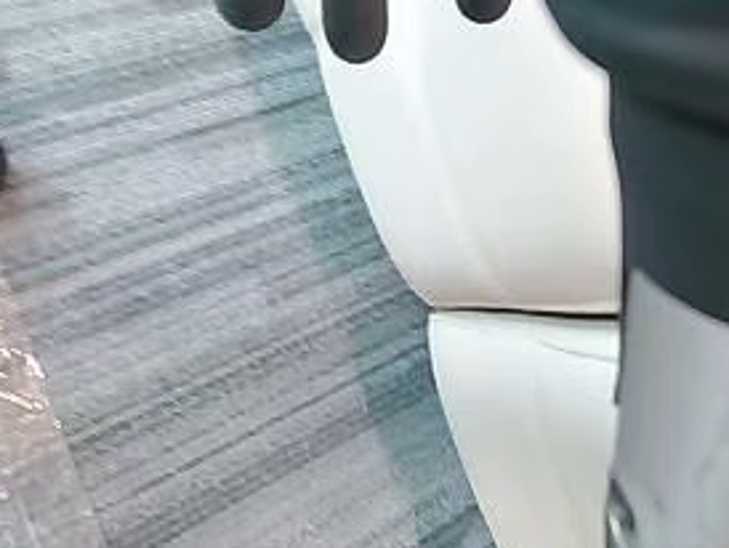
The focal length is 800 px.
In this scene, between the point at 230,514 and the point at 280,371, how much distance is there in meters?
0.11

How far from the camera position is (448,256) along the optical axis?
49.2cm

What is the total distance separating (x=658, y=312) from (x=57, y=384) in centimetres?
59.7

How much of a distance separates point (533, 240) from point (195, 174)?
1.110 ft

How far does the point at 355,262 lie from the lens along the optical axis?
699 mm

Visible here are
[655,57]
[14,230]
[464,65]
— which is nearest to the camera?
[655,57]

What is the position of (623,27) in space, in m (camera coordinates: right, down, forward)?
(0.019, -0.018, 0.056)

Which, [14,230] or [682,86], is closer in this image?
[682,86]

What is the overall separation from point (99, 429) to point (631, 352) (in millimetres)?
593

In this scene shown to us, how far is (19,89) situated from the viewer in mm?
617

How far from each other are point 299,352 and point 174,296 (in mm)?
108

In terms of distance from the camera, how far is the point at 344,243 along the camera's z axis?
69.7 cm

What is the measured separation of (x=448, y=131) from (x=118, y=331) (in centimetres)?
32.1

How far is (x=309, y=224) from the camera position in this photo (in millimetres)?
687

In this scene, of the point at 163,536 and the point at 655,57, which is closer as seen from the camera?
the point at 655,57

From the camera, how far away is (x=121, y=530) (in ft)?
2.04

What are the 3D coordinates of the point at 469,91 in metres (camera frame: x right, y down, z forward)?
(0.054, -0.094, 0.403)

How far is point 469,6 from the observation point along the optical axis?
0.16m

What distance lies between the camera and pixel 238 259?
26.11 inches

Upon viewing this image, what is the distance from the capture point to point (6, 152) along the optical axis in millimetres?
612

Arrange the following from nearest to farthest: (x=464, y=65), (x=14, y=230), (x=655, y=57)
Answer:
(x=655, y=57) < (x=464, y=65) < (x=14, y=230)

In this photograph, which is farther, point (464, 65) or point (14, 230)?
point (14, 230)

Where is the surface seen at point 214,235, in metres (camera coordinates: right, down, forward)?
(-0.117, -0.033, 0.658)
